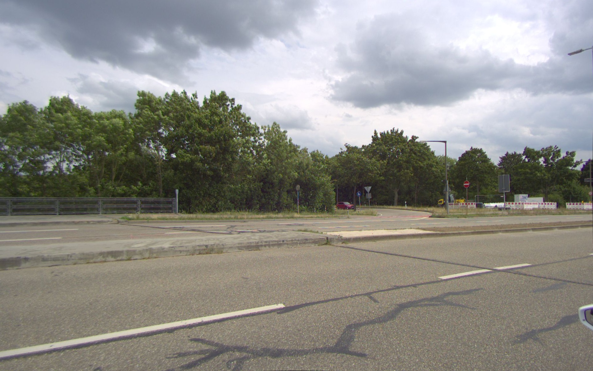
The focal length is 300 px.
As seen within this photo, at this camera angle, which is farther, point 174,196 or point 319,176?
point 319,176

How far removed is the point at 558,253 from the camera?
7.75 m

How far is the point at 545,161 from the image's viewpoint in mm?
57995

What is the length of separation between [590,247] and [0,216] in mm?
25498

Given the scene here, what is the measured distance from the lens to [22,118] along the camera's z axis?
18.5 metres

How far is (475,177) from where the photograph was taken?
63005mm

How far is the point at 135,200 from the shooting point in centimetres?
2250

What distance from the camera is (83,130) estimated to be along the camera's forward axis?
18996mm

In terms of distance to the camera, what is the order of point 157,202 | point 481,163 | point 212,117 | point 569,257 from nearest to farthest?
point 569,257 → point 212,117 → point 157,202 → point 481,163

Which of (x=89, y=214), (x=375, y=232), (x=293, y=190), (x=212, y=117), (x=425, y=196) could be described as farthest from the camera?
(x=425, y=196)

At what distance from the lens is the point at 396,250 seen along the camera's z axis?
295 inches

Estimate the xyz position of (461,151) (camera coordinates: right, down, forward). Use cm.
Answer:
(3336, -705, 6222)

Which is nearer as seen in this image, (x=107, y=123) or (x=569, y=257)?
(x=569, y=257)

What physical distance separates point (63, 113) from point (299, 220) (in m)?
15.7

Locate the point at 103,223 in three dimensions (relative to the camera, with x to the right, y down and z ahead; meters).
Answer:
(-9.61, 1.72, 14.97)

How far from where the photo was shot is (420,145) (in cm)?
6513

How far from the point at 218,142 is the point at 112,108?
7.07 m

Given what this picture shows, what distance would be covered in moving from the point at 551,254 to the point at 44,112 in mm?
26767

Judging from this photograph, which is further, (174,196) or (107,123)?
(174,196)

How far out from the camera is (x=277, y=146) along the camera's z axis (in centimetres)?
2923

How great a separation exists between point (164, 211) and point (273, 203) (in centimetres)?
996

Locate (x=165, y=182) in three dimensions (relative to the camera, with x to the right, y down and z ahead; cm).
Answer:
(-1067, -38, 2424)

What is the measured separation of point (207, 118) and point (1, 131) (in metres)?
14.2
